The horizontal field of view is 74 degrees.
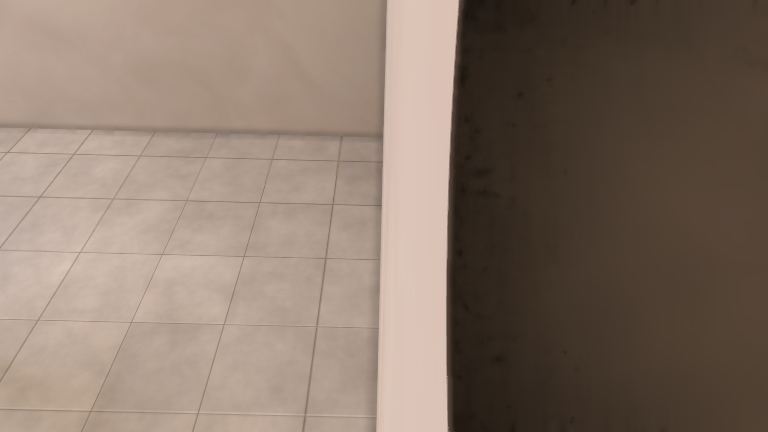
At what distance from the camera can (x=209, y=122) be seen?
2.407 m

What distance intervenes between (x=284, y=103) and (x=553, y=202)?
7.447ft

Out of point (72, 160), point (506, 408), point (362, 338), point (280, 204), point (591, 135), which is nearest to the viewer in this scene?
point (591, 135)

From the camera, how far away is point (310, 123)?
94.64 inches

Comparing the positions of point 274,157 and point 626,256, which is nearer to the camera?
point 626,256

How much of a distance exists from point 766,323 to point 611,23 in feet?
0.302

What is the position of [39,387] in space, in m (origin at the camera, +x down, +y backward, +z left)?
(0.496, -1.465, 0.997)

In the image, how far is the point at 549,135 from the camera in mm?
190

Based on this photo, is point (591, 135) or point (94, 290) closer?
point (591, 135)

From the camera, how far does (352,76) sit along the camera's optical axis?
223.7 cm

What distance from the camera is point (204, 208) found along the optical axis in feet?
6.718

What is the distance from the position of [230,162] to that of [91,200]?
574 mm

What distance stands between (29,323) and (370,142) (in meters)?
1.506

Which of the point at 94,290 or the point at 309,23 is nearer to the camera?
the point at 94,290

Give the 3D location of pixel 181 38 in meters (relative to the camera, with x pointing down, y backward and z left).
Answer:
(-0.747, -2.130, 0.852)

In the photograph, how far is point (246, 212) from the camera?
2036mm

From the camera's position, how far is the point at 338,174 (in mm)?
2231

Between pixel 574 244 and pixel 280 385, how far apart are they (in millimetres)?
1458

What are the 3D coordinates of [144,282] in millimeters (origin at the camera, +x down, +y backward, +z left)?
(231, -1760, 832)

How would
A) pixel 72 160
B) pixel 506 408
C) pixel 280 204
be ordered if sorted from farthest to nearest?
pixel 72 160 → pixel 280 204 → pixel 506 408

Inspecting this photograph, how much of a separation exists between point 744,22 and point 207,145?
2467 mm

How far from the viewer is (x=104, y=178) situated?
7.131ft

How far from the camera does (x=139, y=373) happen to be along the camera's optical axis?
1505 millimetres
